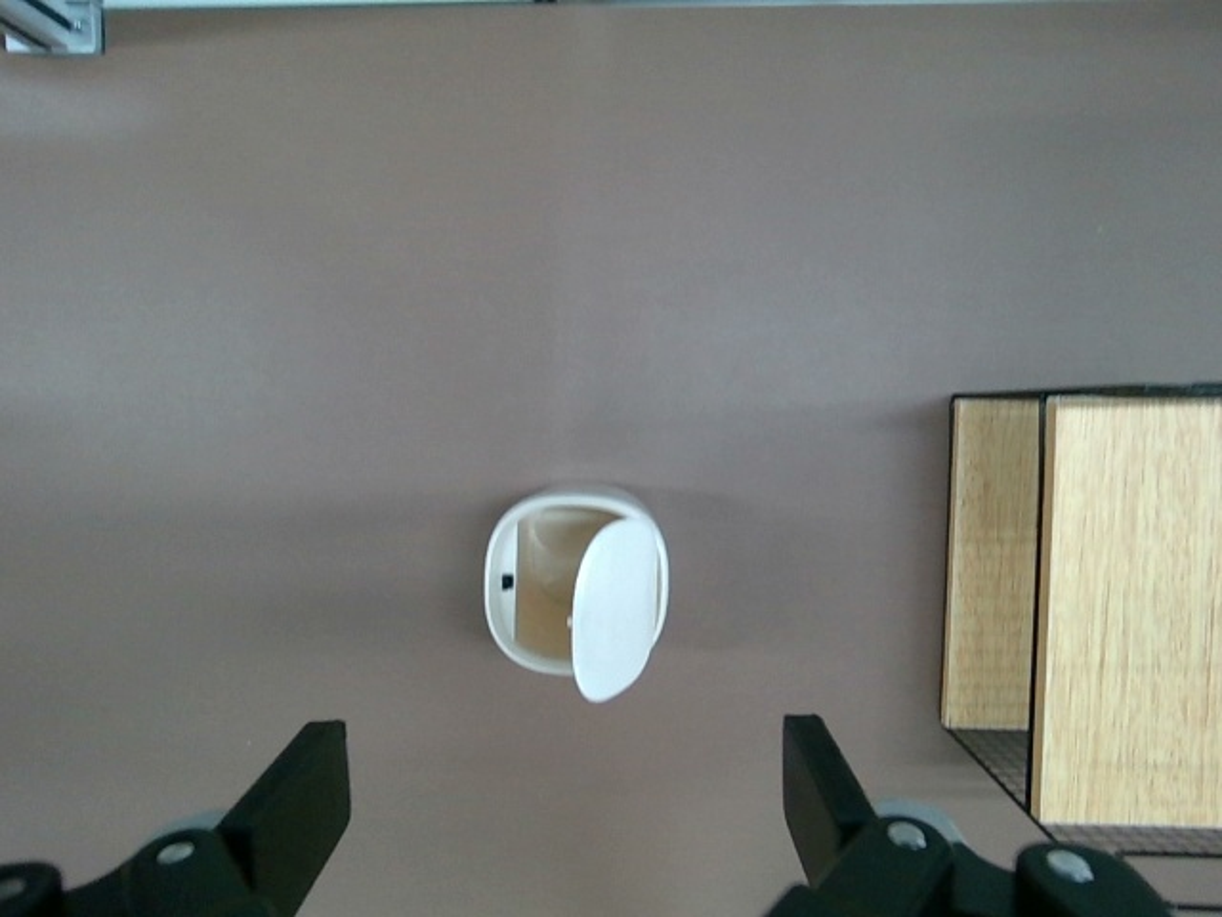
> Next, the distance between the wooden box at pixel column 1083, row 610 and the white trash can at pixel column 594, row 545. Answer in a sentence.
I'd say 331 mm.
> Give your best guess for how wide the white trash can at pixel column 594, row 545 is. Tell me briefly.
Best guess: 129 mm.
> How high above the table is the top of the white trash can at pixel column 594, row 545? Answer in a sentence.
Its top is 160 mm up.
